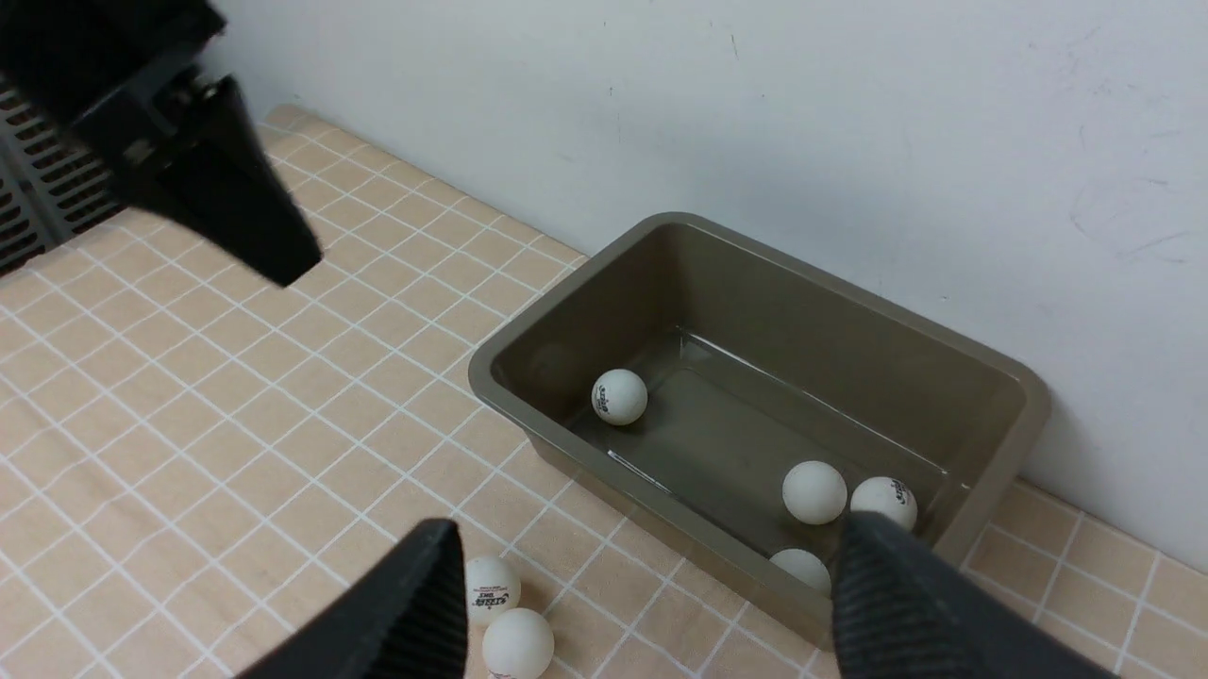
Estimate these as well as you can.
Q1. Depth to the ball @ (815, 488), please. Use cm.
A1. 54.0 centimeters

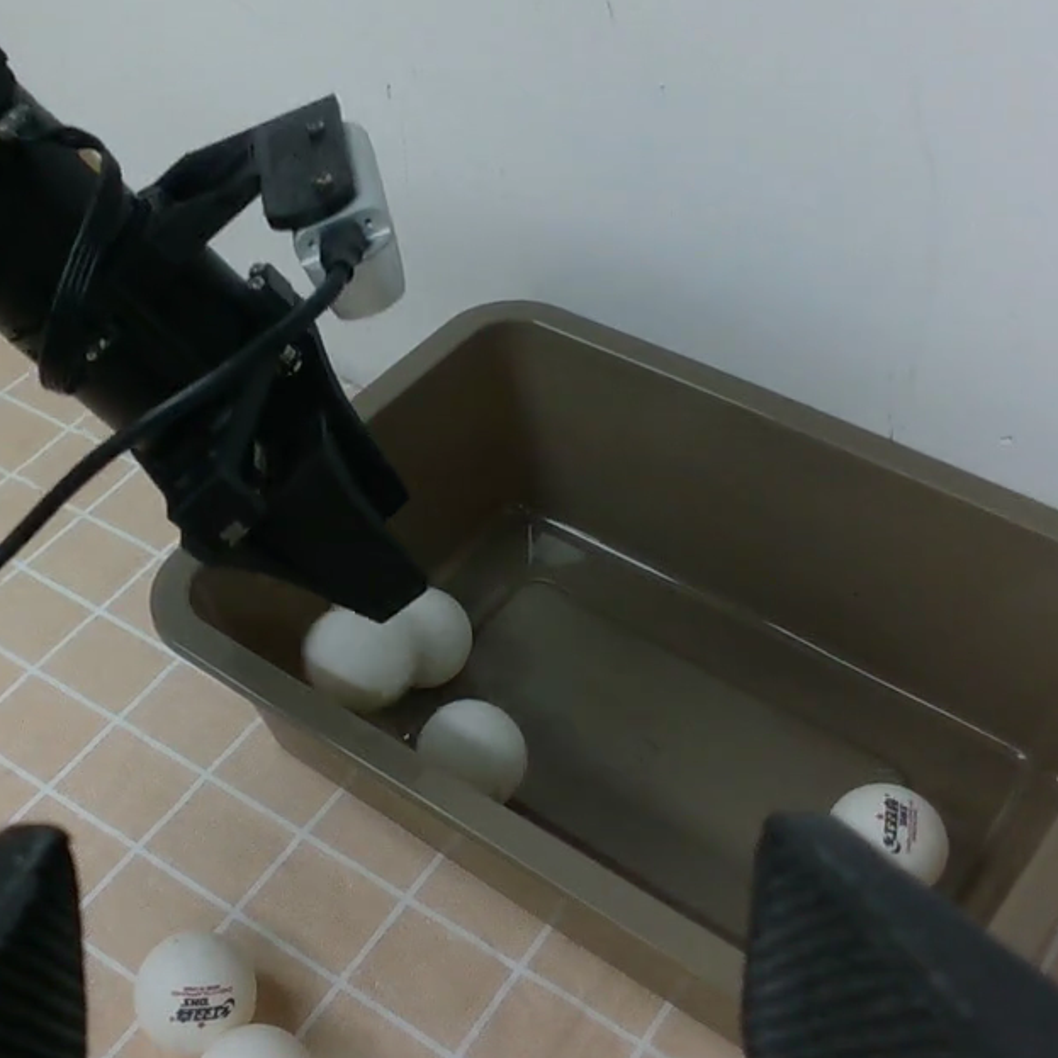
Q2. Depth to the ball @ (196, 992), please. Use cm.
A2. 49.1 centimeters

